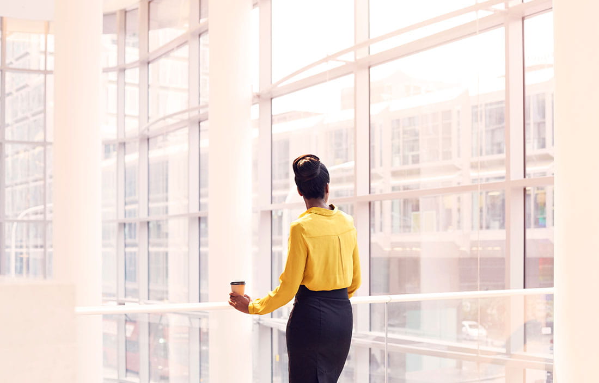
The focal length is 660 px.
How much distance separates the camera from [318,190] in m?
2.78

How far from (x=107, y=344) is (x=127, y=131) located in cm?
938

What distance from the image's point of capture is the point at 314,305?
8.97ft

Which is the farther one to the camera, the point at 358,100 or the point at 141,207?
the point at 141,207

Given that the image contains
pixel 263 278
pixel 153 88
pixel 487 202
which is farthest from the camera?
pixel 153 88

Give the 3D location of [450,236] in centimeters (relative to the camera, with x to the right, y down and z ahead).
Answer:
(138, 41, 602)

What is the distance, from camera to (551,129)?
202 inches

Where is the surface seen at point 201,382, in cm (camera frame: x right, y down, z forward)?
(-56, 109, 373)

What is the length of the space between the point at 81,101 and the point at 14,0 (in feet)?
15.1

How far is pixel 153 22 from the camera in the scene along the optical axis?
40.9ft

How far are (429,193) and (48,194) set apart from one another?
30.8ft

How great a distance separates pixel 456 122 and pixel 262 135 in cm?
362

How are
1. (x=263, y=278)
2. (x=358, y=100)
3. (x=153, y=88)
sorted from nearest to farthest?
(x=358, y=100) < (x=263, y=278) < (x=153, y=88)

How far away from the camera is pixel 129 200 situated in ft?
43.3

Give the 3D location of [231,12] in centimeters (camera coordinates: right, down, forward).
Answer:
(-73, -190, 697)

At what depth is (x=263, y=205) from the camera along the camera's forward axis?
8.80m

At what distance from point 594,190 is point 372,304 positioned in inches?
158

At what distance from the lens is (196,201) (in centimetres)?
1083

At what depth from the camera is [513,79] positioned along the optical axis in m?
5.32

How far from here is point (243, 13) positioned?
22.9 feet

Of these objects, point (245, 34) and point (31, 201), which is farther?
point (31, 201)

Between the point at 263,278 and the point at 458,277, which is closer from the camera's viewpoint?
the point at 458,277

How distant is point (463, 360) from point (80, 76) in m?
6.08
